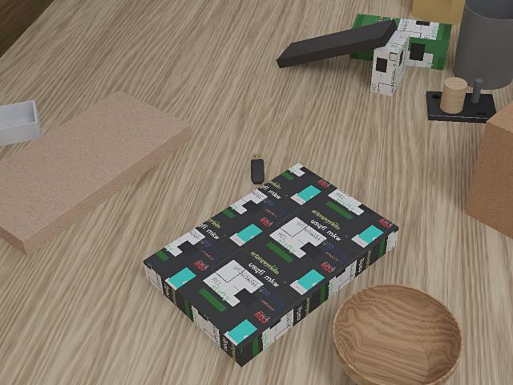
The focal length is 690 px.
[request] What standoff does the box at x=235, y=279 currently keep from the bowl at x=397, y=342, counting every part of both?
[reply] About 4 cm.
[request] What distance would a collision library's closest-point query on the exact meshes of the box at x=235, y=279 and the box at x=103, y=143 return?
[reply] About 12 cm.
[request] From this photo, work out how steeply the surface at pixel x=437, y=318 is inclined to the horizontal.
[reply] About 72°.
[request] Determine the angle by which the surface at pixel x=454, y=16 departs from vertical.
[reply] About 0°.
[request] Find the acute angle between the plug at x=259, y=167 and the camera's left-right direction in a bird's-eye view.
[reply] About 89°.
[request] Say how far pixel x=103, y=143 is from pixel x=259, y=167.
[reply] About 19 cm.
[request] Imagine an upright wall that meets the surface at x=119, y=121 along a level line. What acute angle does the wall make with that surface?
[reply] About 90°.
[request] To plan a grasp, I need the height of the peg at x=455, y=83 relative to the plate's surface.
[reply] About 4 cm.
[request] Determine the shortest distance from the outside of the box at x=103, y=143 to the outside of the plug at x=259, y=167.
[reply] About 9 cm.
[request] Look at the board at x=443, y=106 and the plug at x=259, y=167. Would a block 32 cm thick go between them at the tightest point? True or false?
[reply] False.
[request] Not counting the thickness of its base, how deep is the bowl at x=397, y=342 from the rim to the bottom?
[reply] About 4 cm.
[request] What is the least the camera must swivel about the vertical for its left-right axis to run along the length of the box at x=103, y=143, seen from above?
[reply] About 51°.
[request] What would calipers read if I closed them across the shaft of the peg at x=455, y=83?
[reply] About 3 cm.
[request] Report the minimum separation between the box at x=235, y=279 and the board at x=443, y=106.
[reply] About 20 cm.
